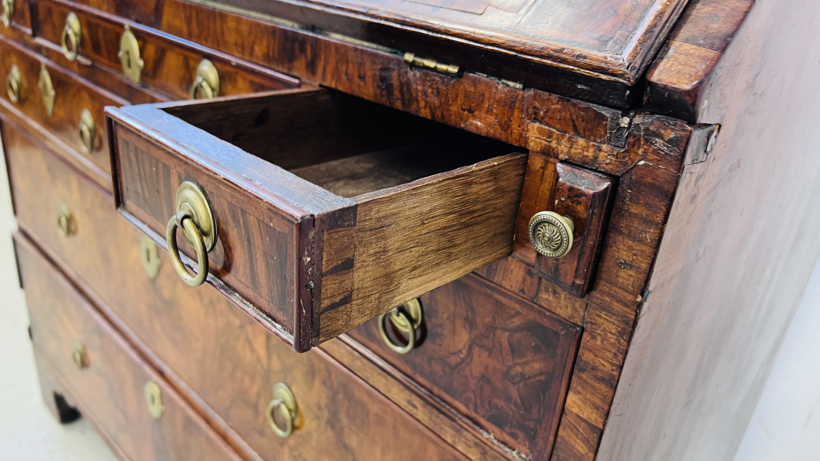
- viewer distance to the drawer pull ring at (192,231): 54 centimeters.
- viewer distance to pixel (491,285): 62 centimeters.
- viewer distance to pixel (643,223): 53 centimeters.
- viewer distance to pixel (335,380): 78 centimeters.
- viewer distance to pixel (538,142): 56 centimeters.
